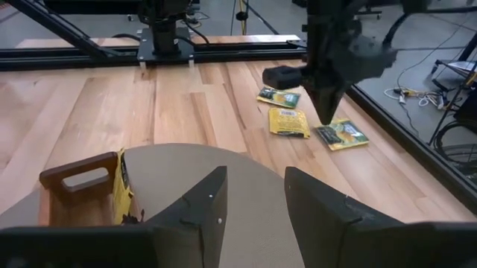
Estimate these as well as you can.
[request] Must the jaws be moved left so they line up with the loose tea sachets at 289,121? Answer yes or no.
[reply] No.
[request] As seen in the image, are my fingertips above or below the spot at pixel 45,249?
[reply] In the image, the fingertips are above the spot at pixel 45,249.
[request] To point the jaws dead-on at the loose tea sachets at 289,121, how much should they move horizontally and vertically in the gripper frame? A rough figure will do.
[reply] It's 8 cm to the right and 7 cm down in the gripper's frame.
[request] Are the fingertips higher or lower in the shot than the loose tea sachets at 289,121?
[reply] The fingertips are lower in the shot.
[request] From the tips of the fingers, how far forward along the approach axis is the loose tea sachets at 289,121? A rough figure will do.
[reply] It's 30 cm.
